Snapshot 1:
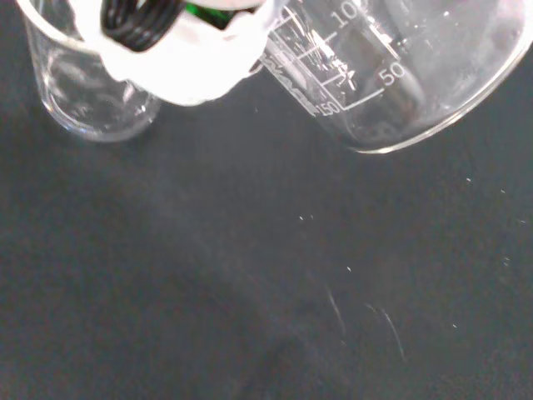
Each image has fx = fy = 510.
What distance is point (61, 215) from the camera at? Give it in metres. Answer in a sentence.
I'd estimate 0.259 m.
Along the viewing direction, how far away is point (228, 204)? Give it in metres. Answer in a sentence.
Its depth is about 0.291 m.
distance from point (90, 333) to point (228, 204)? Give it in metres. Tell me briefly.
Straight line: 0.098 m.
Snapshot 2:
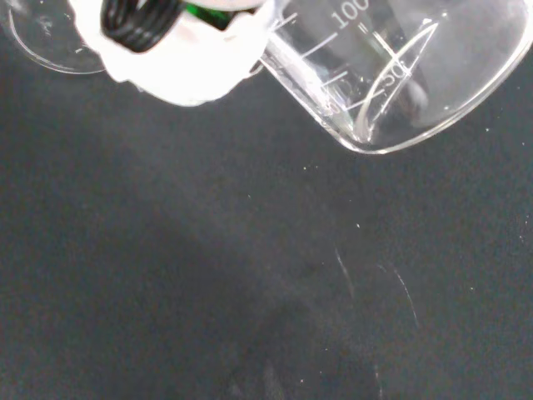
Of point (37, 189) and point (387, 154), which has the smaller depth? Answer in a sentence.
Point (37, 189) is nearer the lens.
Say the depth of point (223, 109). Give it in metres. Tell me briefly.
Roughly 0.259 m from the viewpoint.
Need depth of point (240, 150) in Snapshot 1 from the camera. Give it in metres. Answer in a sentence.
It's about 0.303 m away.
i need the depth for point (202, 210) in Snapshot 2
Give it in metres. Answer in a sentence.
It's about 0.242 m away.
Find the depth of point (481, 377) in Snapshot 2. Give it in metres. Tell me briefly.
Estimated at 0.277 m.
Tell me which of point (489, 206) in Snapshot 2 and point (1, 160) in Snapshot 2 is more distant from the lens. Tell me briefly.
point (489, 206) in Snapshot 2
